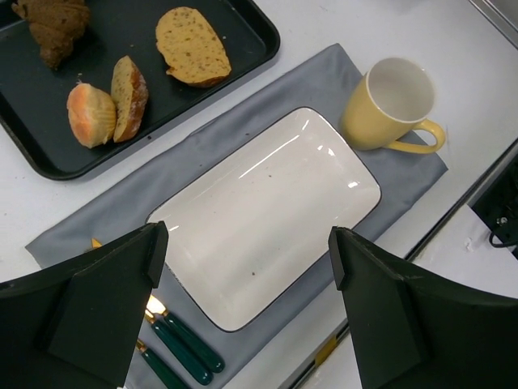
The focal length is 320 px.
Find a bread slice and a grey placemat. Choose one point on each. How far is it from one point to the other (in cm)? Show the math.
Bread slice: at (193, 46), depth ≈ 39.7 cm
Grey placemat: at (299, 89), depth ≈ 42.3 cm
Gap in the image plane ≈ 14.5 cm
Depth gap = 42.3 − 39.7 = 2.6 cm
Straight-line distance = √(gap in the image plane² + depth gap²) = √(14.5² + 2.6²) = 14.7 cm
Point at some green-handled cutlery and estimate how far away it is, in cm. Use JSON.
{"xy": [182, 348], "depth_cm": 32.7}
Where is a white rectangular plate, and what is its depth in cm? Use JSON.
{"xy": [267, 203], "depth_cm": 37.6}
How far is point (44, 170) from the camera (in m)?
0.336
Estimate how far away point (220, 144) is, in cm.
38.9
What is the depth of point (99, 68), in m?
0.394
